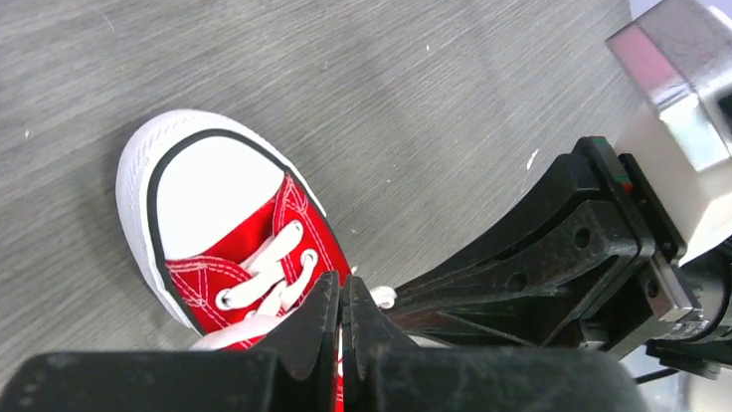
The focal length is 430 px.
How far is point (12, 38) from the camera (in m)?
0.168
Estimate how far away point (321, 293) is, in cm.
12.0
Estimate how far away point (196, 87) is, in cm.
21.3
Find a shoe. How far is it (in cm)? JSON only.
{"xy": [227, 231], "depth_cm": 18.3}
